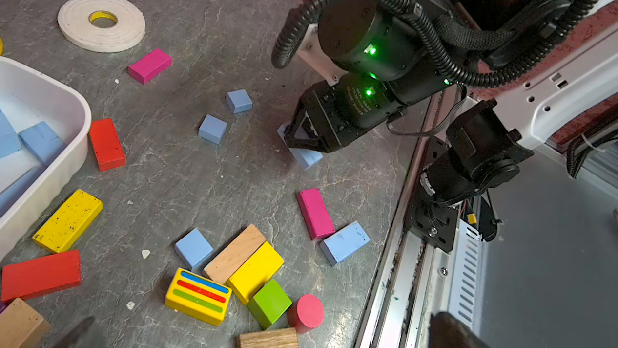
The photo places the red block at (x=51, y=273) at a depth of 30 centimetres.
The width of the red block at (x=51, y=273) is 3 centimetres.
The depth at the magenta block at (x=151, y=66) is 48 centimetres.
